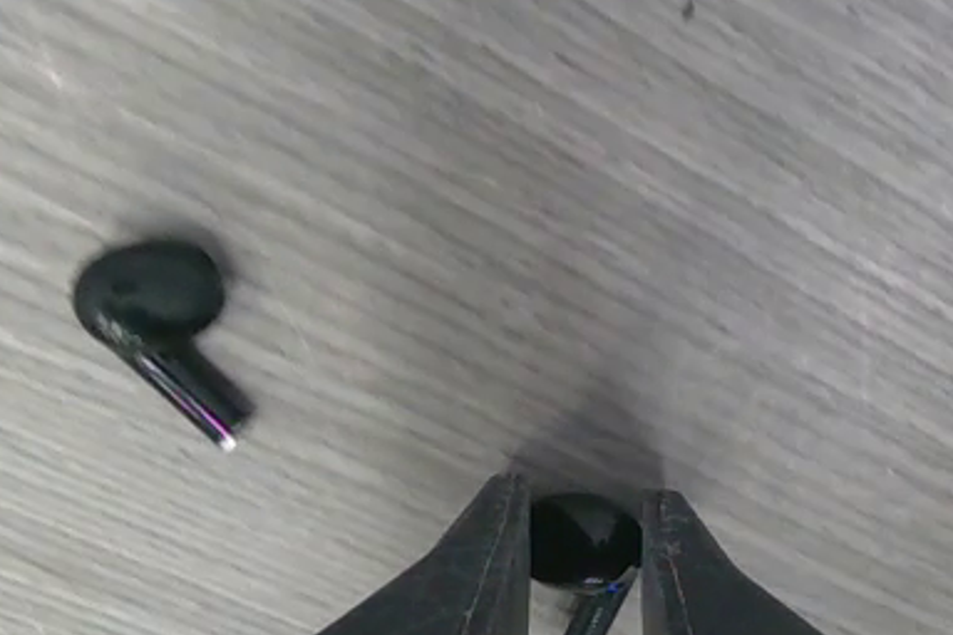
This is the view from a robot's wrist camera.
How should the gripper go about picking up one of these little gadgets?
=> It should close gently and keep a light, steady grip, since the casing is small, smooth and could slip or get scratched.
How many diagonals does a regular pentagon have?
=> A regular pentagon has five diagonals.
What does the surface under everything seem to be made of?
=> It seems to be wood or a wood-look laminate, with streaky grey grain.
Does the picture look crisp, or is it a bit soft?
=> It looks rather soft and slightly blurry, without much fine detail.
